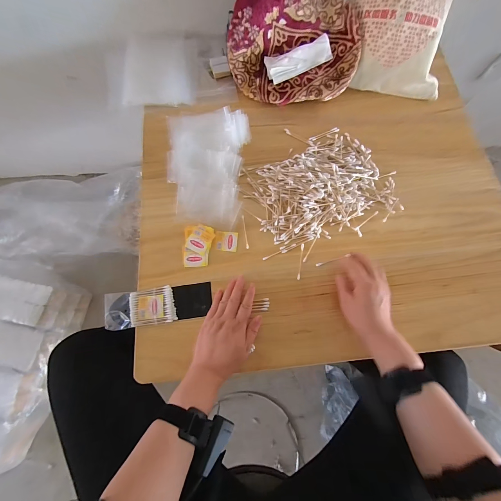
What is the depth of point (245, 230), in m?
0.510
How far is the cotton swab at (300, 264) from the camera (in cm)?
49.7
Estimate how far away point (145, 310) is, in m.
0.454
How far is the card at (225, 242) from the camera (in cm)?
50.6
